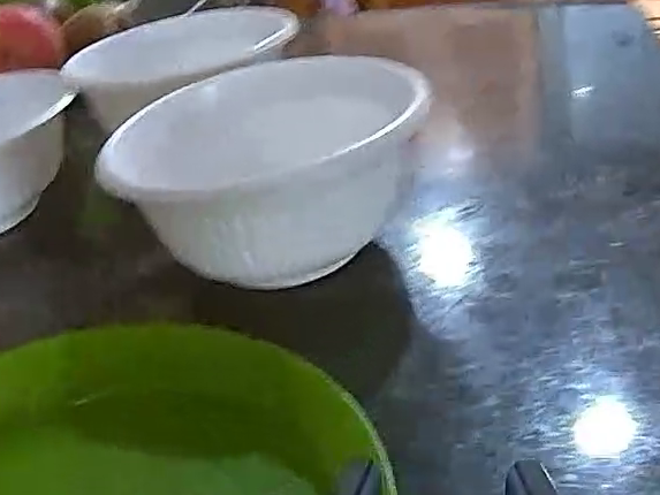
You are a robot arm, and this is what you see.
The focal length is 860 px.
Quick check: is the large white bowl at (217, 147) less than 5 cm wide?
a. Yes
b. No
b
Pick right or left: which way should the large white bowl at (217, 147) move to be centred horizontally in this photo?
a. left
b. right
b
